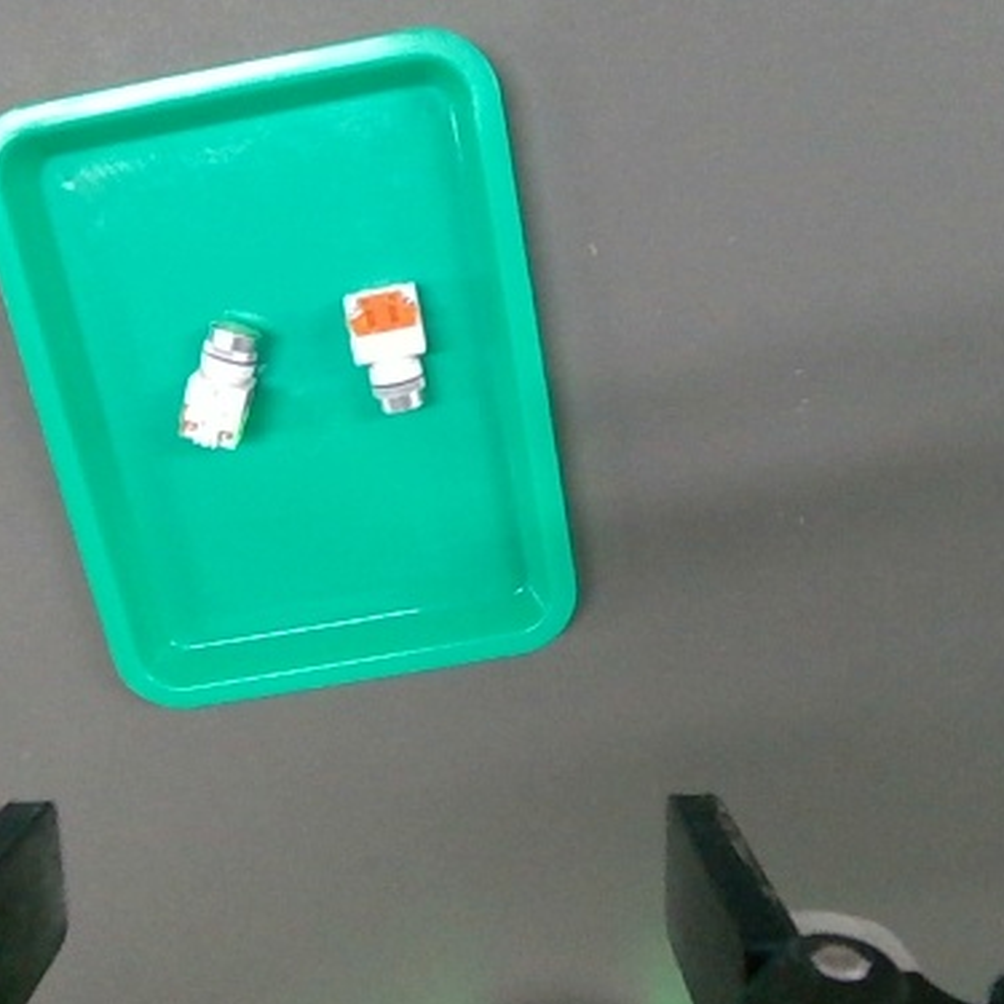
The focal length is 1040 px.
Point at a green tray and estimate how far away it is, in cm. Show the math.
Position in the image: (357, 544)
Edge pixels: (222, 70), (343, 682)
Span in pixels = √((343 - 222)² + (682 - 70)²) = 624 px
Real span ≈ 33.0 cm
Depth = focal length · real span / span in pixels = 1040 · 33.0 / 624 = 55.0 cm
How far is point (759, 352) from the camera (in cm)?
56.3
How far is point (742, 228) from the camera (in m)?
0.543
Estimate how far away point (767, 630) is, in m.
0.612
